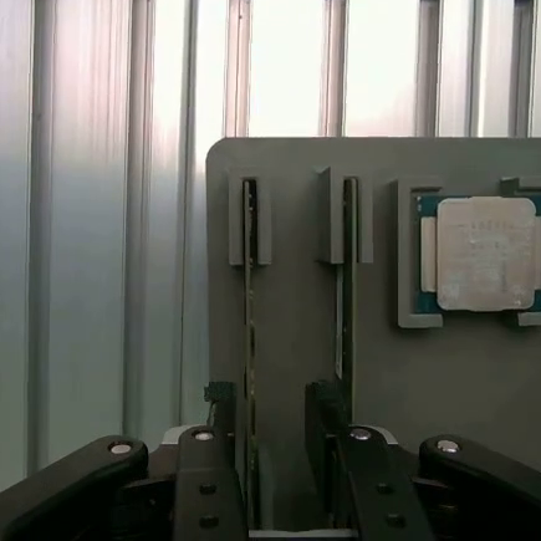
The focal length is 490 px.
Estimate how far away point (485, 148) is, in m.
0.198
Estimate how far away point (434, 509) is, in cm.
9.5
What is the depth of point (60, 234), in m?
0.203
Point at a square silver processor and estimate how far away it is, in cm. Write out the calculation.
Location: (488, 239)
Edge pixels: (487, 197), (487, 311)
Size in the image = 311 - 197 = 114 px
True size ~ 4.4 cm
Distance from the camera = focal length * true size / size in the image = 490 * 4.4 / 114 = 18.9 cm
